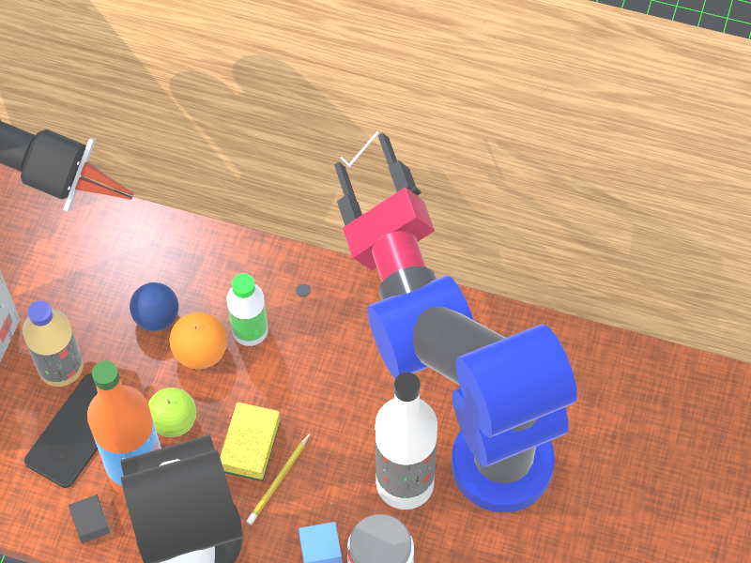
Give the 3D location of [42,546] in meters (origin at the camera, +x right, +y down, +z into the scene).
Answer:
(-0.429, 0.342, 2.232)

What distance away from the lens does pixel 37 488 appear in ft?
7.452

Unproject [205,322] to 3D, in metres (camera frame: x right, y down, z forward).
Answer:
(-0.227, 0.054, 2.310)

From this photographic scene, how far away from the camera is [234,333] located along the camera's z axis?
235.9cm

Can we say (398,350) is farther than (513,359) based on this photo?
Yes

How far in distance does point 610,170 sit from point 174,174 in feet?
2.601

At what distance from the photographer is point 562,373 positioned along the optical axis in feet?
6.582

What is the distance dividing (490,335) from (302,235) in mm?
919

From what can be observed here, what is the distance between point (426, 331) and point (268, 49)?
575 mm

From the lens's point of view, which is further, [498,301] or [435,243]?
[435,243]

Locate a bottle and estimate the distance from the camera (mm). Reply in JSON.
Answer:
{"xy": [406, 446], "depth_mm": 2083}

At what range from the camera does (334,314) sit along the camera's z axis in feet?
7.848

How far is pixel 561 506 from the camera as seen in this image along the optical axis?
225.4 cm

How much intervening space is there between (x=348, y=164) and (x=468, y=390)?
48.1 centimetres

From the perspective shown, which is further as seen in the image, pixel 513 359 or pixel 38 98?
pixel 38 98

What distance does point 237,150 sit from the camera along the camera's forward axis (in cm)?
277.7

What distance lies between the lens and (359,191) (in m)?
2.772

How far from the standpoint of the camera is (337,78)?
2513 millimetres
